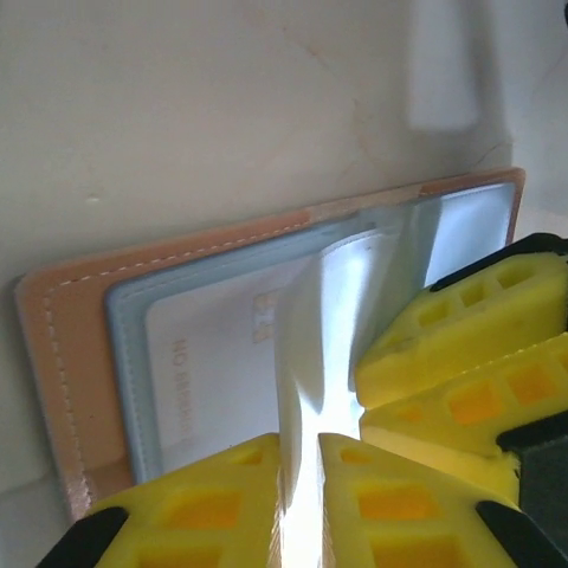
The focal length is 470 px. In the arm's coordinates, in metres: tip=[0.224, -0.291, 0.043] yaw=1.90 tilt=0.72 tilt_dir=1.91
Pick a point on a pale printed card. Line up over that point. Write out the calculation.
Pale printed card: at (211, 367)
Where the gripper would land: (243, 407)
Offset right in the image ~ -0.007 m
Offset up in the image ~ 0.014 m
Image right, in the arm's axes = (cos(yaw), sin(yaw)) = (cos(1.90), sin(1.90)) = (-0.323, 0.946)
Image up, in the arm's axes = (-sin(yaw), cos(yaw)) = (-0.946, -0.323)
Move = offset right * image right + offset up * image up = -0.007 * (-0.323, 0.946) + 0.014 * (-0.946, -0.323) = (-0.011, -0.011) m
New position = tip + move = (0.224, -0.291) + (-0.011, -0.011) = (0.213, -0.302) m
Distance to move = sqrt((-0.011)**2 + (-0.011)**2) = 0.016 m
Lined up already (within 0.02 m)? 0.016 < 0.02, so yes
